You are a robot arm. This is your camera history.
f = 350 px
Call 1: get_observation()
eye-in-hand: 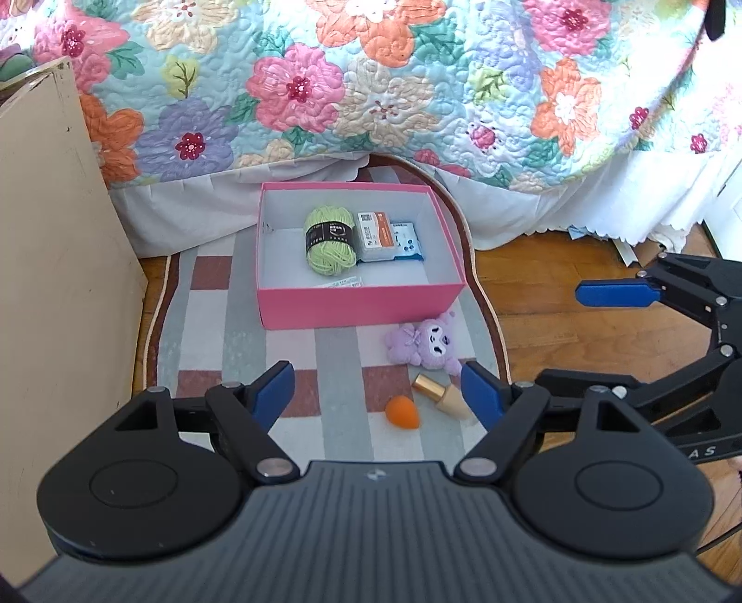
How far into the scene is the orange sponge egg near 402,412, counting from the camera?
41.7 cm
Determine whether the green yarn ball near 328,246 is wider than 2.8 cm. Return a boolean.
true
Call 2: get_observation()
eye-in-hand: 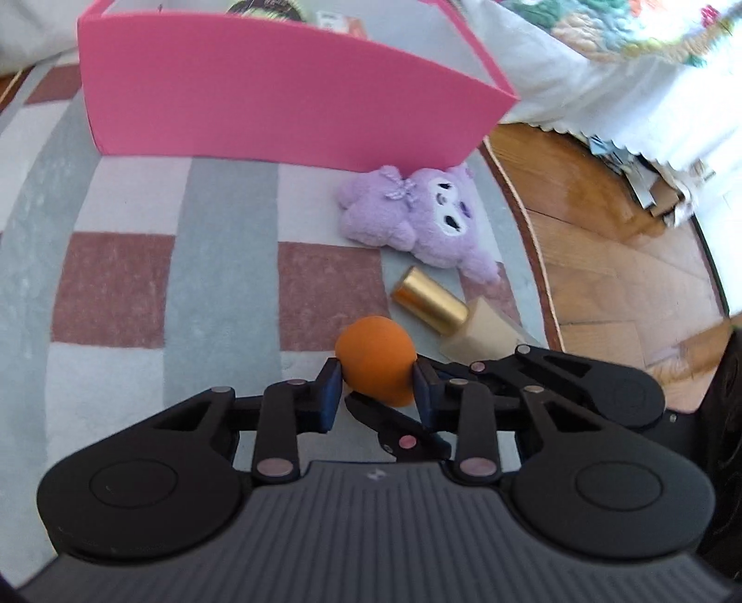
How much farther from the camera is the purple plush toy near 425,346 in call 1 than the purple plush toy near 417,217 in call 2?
26.3 cm
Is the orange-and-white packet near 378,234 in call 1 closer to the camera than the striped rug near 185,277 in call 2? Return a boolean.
false
